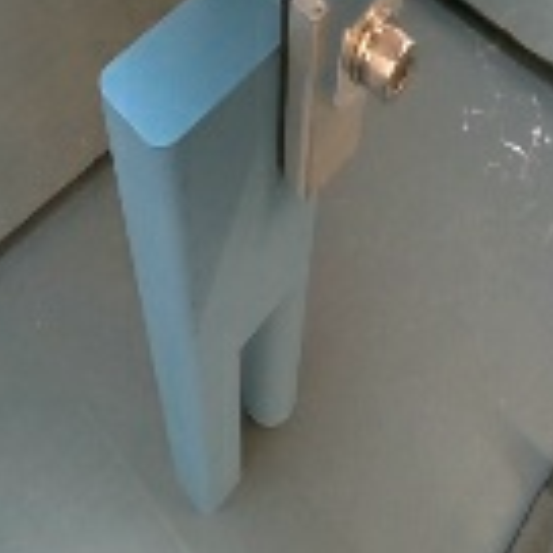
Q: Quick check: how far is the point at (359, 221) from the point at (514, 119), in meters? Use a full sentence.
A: Measured in 3D, the distance from the point at (359, 221) to the point at (514, 119) is 0.095 m.
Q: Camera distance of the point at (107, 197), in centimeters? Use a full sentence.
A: The point at (107, 197) sits 28.9 cm from the camera.
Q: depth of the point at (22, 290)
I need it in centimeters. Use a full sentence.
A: The range from the camera to the point at (22, 290) is 26.6 cm.
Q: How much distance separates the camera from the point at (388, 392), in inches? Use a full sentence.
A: Seen from the camera, the point at (388, 392) lies at a depth of 10.0 in.
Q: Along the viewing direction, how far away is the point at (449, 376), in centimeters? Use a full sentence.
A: The point at (449, 376) sits 25.8 cm from the camera.
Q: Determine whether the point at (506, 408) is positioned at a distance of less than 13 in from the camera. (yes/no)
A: yes
